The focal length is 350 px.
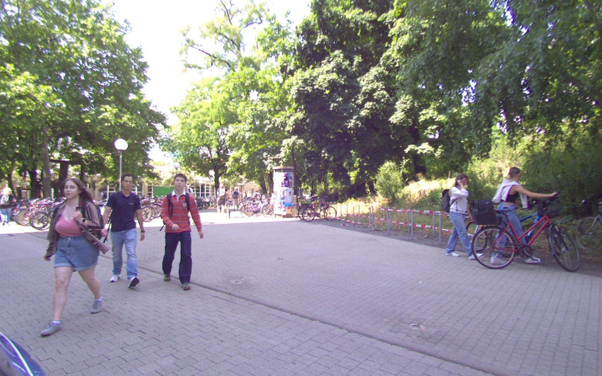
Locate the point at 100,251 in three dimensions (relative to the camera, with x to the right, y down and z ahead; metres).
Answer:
(-5.04, 1.54, 8.76)

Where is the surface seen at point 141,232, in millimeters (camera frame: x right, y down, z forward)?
(-2687, 729, 5898)

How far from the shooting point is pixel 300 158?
24.1m

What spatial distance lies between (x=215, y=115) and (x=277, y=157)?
11.6 meters

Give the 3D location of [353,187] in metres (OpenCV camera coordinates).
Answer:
(3.45, -0.02, 23.05)

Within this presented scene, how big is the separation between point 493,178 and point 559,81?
211 inches

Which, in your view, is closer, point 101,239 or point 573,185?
point 573,185

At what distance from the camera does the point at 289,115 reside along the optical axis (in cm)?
2007

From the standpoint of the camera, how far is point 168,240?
34.6ft

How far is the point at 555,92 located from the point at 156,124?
80.5ft

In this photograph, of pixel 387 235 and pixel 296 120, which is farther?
pixel 296 120

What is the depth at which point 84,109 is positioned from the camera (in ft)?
83.5

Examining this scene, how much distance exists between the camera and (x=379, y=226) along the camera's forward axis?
12.5 m

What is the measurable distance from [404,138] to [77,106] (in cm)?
2123

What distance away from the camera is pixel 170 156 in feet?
142

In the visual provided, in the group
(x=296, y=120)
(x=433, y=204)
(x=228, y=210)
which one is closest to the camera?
(x=433, y=204)

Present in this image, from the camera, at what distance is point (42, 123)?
78.7 feet

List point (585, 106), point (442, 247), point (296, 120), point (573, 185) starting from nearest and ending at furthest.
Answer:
1. point (585, 106)
2. point (442, 247)
3. point (573, 185)
4. point (296, 120)

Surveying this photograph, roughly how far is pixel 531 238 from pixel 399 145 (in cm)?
1438

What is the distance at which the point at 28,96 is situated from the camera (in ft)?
71.8

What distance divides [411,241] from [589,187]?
4574mm

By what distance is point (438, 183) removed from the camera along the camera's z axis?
1563cm

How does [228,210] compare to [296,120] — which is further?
[296,120]
